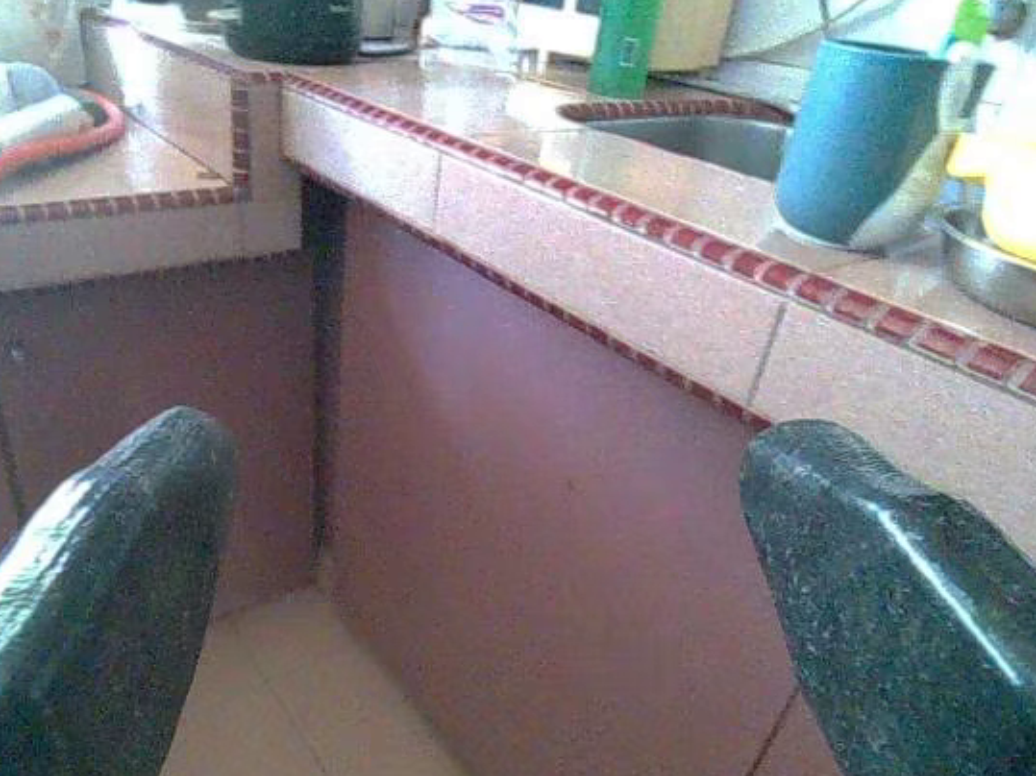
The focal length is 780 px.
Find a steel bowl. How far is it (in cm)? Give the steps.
Position in the image: (1006, 283)
Edge pixels: (971, 296), (1008, 254)
Size in pixels = sqrt((1008 - 971)^2 + (296 - 254)^2) = 56 px
Real size ≈ 2.4 cm
Distance from the camera = focal length * real size / size in pixels = 780 * 2.4 / 56 = 33.4 cm
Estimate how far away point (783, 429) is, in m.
0.097
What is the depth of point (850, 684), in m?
0.078
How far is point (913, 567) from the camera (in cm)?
6.8
